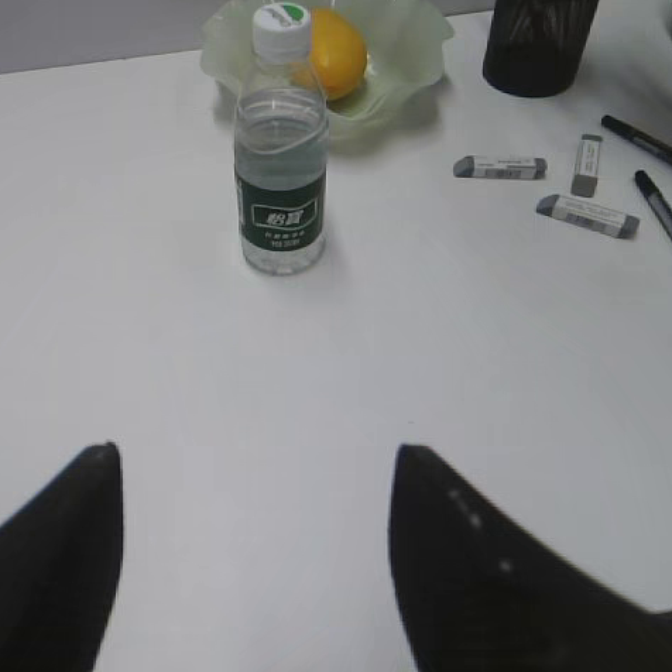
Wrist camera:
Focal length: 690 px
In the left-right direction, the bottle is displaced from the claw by 21 mm to the right.
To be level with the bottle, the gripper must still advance 317 mm.
